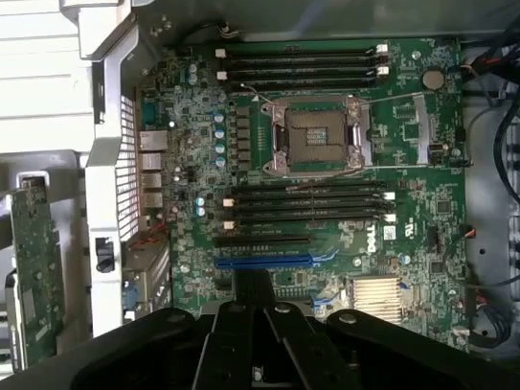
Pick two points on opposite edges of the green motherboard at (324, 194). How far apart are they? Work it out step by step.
Actual size ≈ 28.9 cm
Endpoints: (161, 197), (463, 193)
Apparent size = √((463 − 161)² + (197 − 193)²) = 302 px
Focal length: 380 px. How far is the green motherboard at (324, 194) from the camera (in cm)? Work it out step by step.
Depth = focal length × actual size / apparent size = 380 × 28.9 / 302 = 36.4 cm
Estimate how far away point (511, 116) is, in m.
0.337
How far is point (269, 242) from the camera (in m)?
0.353
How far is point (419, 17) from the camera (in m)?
0.310
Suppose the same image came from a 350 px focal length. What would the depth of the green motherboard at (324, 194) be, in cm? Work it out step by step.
Depth = focal length × actual size / apparent size = 350 × 28.9 / 302 = 33.5 cm
